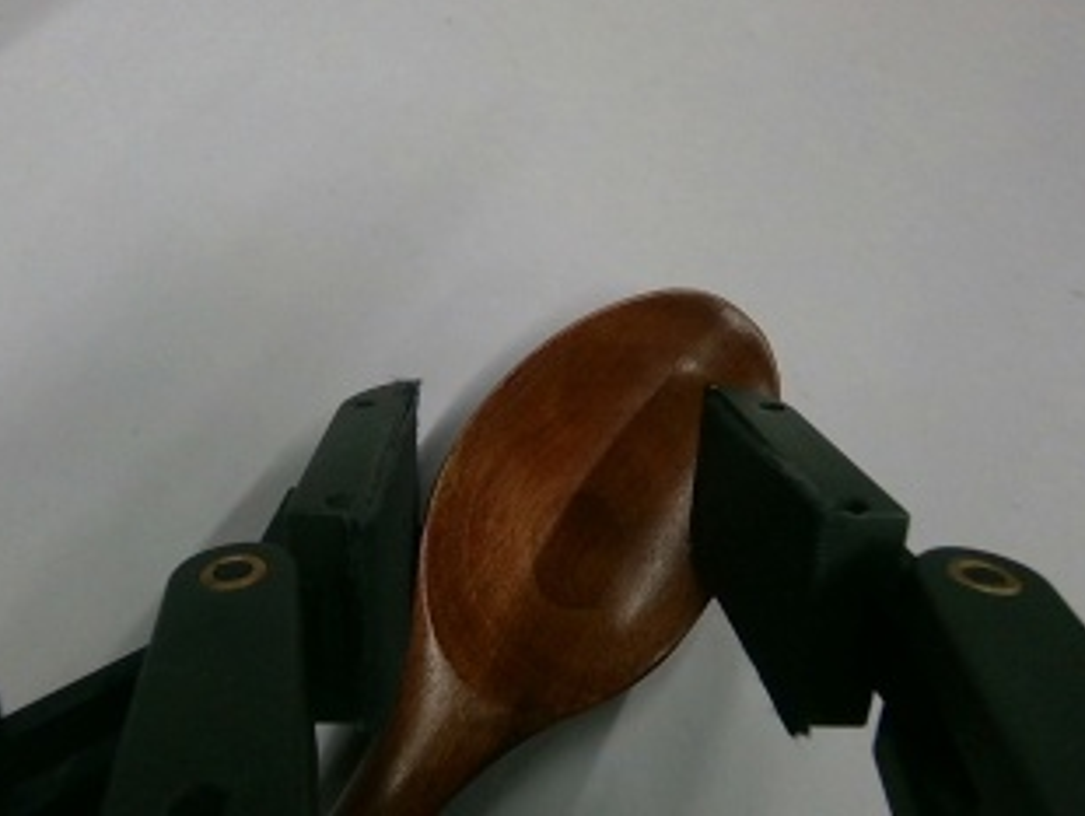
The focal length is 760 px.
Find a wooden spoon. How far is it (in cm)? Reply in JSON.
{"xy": [558, 586], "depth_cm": 9.1}
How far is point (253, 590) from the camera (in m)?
0.06
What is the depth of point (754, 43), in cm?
17.2
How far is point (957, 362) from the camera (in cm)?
14.3
